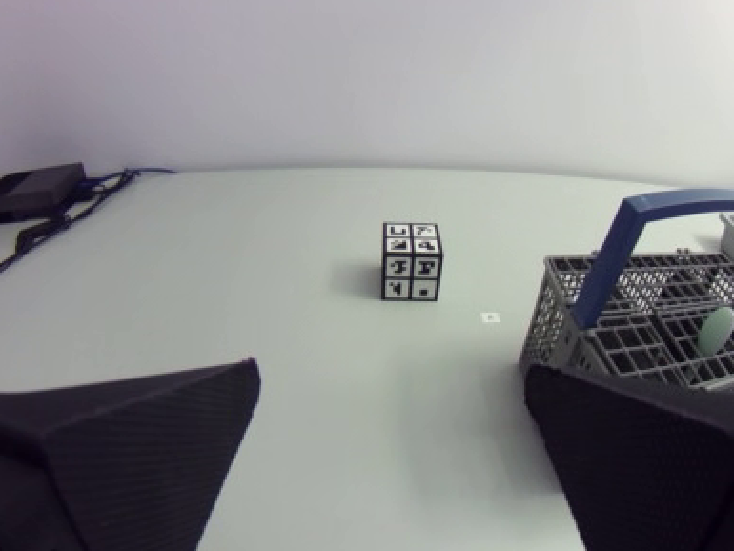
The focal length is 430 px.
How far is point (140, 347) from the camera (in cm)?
38.0
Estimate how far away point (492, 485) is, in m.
0.29
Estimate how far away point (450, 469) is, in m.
0.30
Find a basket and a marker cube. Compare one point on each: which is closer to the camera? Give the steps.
Basket: pixel (658, 325), depth ≈ 26.7 cm
Marker cube: pixel (410, 262), depth ≈ 42.9 cm
Comparison: 26.7 < 42.9
Closer to the camera: basket
